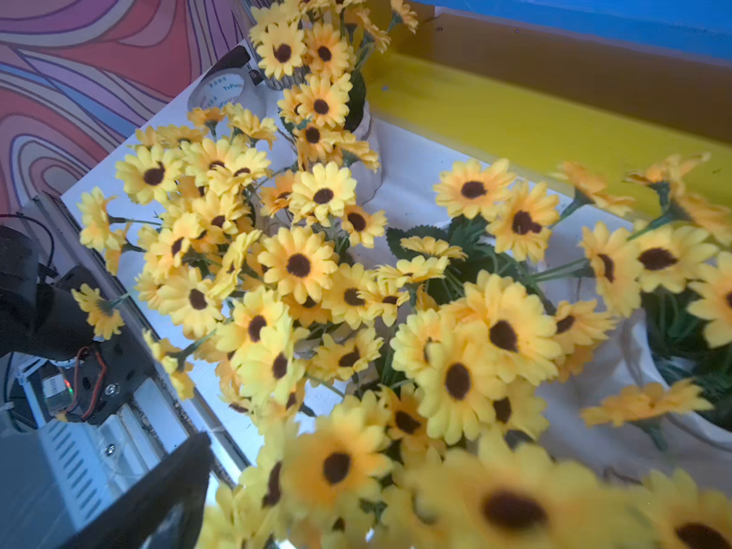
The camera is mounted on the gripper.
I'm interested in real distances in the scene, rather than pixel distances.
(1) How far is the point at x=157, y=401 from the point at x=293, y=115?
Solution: Approx. 28 cm
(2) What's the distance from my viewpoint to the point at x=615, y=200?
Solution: Approx. 15 cm
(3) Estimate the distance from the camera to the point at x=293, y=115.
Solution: Approx. 25 cm
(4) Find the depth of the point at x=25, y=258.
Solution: Approx. 26 cm
